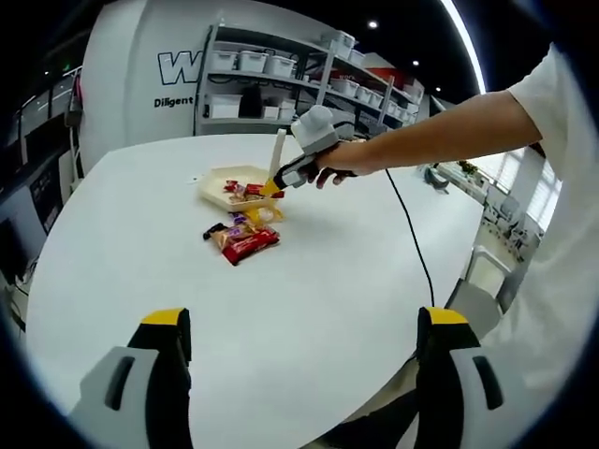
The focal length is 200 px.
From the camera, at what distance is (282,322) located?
0.231 meters

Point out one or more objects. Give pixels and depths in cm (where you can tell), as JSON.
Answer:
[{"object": "cable", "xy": [416, 245]}, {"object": "white table", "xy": [309, 281], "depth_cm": 29.6}, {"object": "container", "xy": [215, 184], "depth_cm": 46.7}]

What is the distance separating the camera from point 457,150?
21.0cm

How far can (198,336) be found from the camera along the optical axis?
18.4 centimetres

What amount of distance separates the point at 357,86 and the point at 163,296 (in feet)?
10.932

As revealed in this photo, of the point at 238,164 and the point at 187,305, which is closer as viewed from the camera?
the point at 187,305

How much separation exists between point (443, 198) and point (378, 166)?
0.853 m

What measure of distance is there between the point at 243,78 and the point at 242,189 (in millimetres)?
2526

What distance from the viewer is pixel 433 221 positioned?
598 mm

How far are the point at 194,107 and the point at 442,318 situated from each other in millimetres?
2844

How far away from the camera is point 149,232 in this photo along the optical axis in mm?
292

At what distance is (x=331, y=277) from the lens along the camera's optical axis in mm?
311

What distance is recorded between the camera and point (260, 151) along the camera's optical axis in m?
0.797

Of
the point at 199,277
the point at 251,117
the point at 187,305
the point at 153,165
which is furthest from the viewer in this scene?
the point at 251,117

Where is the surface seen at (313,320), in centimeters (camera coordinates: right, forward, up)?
(1.2, 24.1, -12.6)

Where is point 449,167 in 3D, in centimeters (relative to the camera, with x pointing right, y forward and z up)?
(261.1, 273.5, 101.9)

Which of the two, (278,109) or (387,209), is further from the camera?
(278,109)

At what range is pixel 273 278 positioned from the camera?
0.287m
